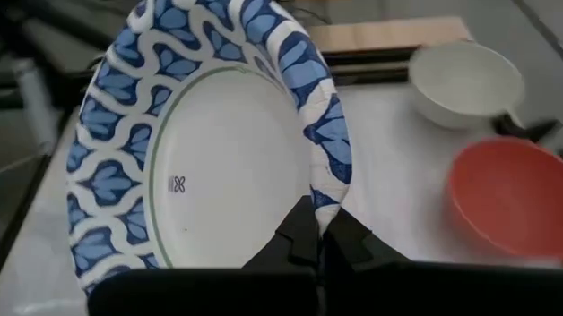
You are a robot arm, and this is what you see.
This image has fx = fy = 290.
**Is the distance from the camera to the spot at (381, 132) smaller than the distance from the camera to the spot at (18, 112)? True or false?**
True

**Is the distance from the camera to the spot at (30, 240) smaller than the distance from the camera to the spot at (258, 58)? True or false?**
False

**Is the distance from the camera to the spot at (281, 185) smaller than the distance from the camera to the spot at (108, 220)? True or false?**
True

**Tell me how far into the scene the spot at (474, 154) sits, measured from the camera. Reply in plain English.**
The camera is separated from the spot at (474, 154) by 35.9 cm.

